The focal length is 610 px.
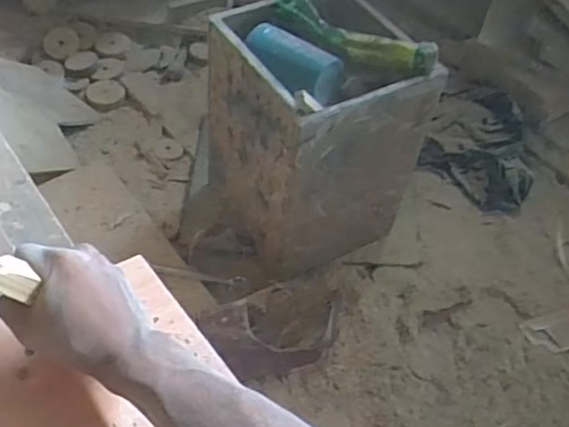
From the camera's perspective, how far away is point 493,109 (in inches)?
51.65

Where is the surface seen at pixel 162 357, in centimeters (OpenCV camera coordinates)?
(-7.9, 9.4, 38.7)

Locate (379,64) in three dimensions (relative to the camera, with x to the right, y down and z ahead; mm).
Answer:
(111, -178, 767)

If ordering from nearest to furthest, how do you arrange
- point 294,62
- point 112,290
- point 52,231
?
1. point 112,290
2. point 52,231
3. point 294,62

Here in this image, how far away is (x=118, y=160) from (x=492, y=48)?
0.790 m

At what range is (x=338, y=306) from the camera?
88.5cm

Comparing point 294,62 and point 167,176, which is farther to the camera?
point 167,176

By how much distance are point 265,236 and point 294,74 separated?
232 mm

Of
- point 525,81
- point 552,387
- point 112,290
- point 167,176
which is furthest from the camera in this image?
point 525,81

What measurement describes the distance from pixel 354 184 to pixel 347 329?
20.5cm

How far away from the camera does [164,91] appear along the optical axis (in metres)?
1.190

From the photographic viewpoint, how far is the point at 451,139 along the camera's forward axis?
4.125ft

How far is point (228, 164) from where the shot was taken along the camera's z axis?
0.904 m

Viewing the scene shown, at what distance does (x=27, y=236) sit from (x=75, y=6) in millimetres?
929

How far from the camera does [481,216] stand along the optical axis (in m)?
1.071

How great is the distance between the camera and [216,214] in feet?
3.113

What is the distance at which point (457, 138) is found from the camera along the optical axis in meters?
1.249

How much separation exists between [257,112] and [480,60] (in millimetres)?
753

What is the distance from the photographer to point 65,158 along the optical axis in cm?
97.7

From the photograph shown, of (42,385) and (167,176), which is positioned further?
(167,176)

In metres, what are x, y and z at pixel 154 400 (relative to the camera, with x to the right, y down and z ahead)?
(-0.079, 0.114, 0.361)

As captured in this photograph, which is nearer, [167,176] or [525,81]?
[167,176]

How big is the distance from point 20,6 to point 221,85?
0.731 m
